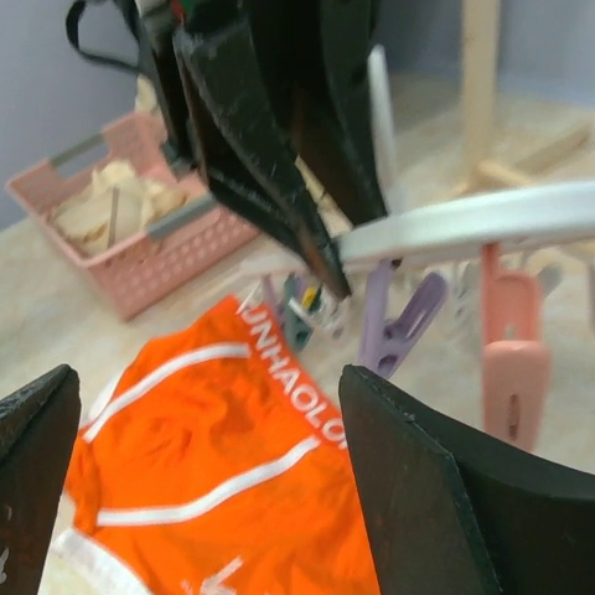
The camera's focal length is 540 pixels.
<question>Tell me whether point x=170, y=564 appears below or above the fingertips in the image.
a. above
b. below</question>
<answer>b.</answer>
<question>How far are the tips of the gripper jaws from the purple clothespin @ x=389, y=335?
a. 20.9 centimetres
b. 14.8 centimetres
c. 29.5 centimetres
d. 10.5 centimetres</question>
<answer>d.</answer>
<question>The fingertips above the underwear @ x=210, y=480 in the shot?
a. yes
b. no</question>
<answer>a.</answer>
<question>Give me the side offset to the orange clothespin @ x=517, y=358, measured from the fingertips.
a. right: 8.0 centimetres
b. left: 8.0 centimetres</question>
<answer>a.</answer>
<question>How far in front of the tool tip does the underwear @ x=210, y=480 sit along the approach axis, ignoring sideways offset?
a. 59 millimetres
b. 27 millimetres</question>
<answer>a.</answer>
